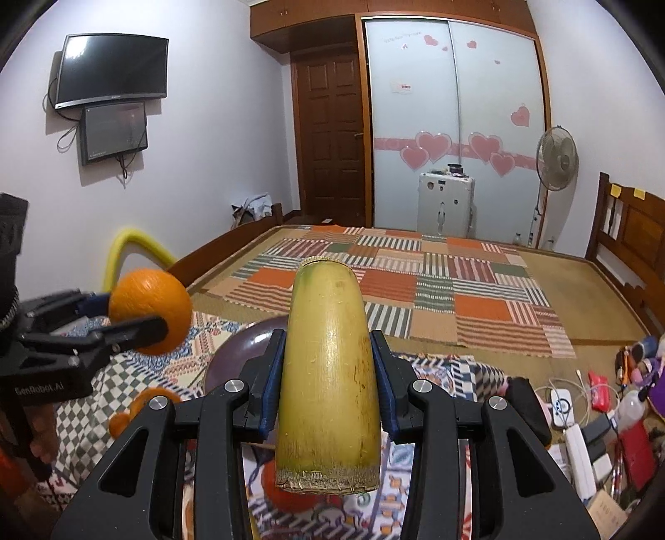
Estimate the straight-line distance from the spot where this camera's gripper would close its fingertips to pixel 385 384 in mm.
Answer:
53

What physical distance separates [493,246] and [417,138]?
43.75 inches

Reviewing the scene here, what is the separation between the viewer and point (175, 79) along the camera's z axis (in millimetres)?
1080

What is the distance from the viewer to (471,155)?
1570mm

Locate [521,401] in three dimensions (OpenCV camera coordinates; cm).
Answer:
(30.0, 19.1, 27.1)

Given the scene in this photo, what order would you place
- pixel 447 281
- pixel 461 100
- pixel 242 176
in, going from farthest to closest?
pixel 242 176 > pixel 461 100 > pixel 447 281

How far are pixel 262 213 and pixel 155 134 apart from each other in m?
1.030

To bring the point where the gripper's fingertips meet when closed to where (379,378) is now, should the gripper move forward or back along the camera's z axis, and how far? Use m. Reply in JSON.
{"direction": "back", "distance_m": 0.043}

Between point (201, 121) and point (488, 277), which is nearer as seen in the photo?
point (488, 277)

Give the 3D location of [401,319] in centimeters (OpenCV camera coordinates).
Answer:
(20.1, 11.4, 64.5)

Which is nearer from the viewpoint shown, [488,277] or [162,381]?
[162,381]

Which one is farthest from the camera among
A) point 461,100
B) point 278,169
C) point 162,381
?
point 278,169

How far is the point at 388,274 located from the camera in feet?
2.824

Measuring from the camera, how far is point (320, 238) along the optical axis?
48.11 inches

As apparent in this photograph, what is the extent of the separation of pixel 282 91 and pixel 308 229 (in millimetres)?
2078

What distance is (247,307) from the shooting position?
0.740m

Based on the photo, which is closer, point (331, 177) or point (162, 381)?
point (162, 381)

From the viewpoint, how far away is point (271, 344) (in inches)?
4.06

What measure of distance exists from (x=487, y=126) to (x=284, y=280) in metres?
1.856

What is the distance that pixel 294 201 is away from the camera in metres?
2.931

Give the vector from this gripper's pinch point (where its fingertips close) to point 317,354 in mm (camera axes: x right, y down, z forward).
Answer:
(-4, -8, -40)

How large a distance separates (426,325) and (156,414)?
640 mm

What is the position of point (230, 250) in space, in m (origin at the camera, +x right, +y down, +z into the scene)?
(-0.414, -0.110, 1.078)

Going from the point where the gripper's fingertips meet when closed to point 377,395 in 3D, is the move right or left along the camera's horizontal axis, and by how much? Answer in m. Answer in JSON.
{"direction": "right", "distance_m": 0.018}

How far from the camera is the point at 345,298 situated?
0.113 metres

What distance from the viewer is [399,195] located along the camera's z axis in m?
1.942

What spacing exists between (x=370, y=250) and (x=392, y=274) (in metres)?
0.228
